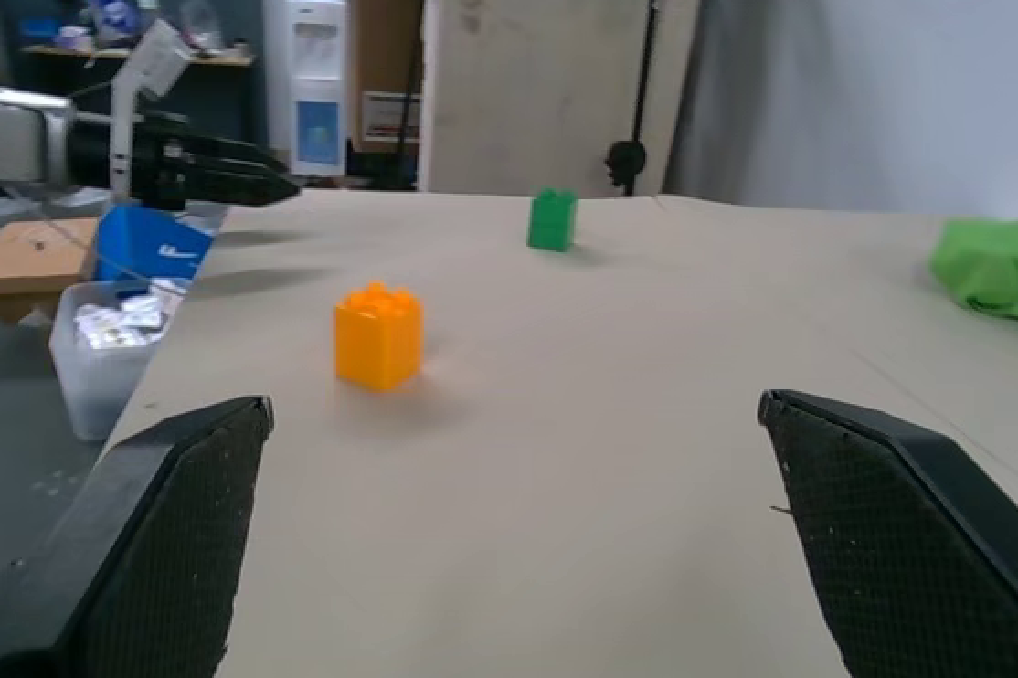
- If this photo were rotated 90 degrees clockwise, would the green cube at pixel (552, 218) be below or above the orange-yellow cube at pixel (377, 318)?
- below
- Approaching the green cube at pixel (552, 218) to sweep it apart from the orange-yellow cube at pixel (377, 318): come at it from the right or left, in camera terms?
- left
